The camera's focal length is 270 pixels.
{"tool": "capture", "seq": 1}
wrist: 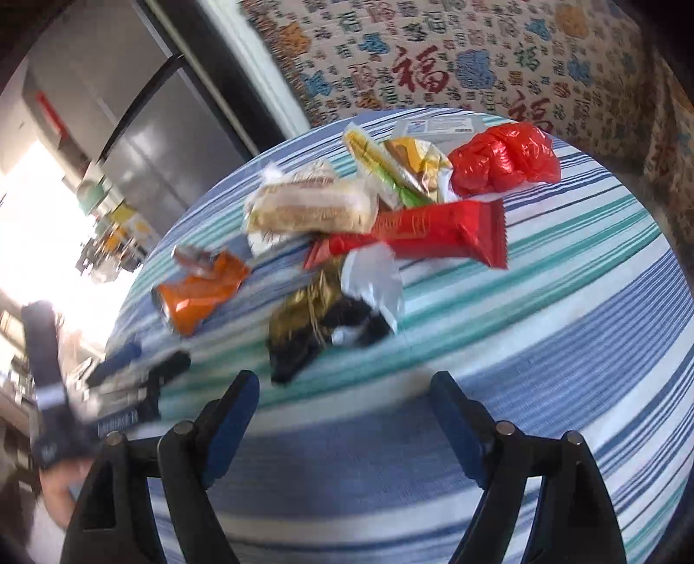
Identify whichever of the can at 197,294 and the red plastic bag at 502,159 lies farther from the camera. can
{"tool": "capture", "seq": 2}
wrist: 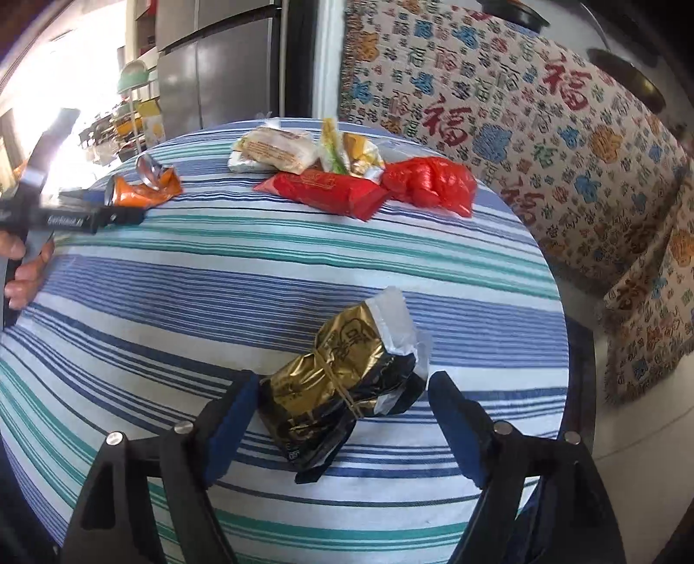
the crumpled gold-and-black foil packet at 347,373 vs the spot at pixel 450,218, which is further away spot at pixel 450,218
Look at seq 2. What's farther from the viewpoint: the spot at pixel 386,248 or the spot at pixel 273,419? spot at pixel 386,248
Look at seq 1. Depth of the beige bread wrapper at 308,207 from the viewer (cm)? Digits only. 16.2
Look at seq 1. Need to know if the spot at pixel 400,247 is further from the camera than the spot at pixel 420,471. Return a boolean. true
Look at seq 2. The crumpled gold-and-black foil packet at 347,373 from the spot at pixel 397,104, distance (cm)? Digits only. 69.8
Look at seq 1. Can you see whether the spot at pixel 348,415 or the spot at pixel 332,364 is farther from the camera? spot at pixel 332,364
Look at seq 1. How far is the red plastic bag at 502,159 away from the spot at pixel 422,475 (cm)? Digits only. 19.6
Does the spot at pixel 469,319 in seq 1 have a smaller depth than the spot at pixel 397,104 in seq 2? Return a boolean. true
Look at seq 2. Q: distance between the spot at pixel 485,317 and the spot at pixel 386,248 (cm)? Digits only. 9.1
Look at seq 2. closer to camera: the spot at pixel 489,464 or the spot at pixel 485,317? spot at pixel 489,464
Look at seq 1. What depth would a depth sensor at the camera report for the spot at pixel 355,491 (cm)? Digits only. 11.1
